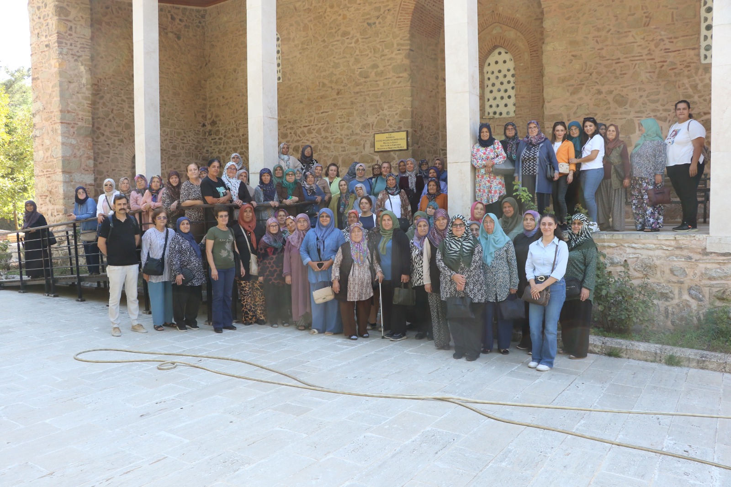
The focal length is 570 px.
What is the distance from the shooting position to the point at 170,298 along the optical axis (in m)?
7.08

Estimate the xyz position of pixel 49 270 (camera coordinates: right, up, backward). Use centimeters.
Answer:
(-565, -49, -1026)

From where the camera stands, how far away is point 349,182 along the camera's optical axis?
891 centimetres

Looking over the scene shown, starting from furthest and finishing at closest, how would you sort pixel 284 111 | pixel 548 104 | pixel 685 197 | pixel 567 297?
pixel 284 111
pixel 548 104
pixel 685 197
pixel 567 297

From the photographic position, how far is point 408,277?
6184 millimetres

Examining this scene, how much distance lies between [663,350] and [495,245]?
5.84 ft

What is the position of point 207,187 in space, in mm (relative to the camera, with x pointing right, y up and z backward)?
(-2012, 714, -7309)

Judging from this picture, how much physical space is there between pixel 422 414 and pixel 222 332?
3556 mm

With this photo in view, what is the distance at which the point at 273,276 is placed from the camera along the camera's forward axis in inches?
283

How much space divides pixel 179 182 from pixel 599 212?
18.3ft

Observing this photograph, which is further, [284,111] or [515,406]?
[284,111]

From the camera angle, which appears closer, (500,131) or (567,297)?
(567,297)

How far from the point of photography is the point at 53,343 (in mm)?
6348

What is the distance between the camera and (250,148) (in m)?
8.62

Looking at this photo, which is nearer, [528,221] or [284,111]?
[528,221]

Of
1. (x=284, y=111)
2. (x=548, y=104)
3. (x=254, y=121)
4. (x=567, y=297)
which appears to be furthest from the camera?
(x=284, y=111)

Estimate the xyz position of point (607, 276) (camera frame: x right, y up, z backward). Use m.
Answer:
(2.50, -0.34, -5.93)

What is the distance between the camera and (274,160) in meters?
8.69

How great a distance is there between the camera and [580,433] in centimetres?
361

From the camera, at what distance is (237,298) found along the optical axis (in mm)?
7539

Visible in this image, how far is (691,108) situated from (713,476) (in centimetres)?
829

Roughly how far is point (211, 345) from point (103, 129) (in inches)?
368

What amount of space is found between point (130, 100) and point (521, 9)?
9355 mm
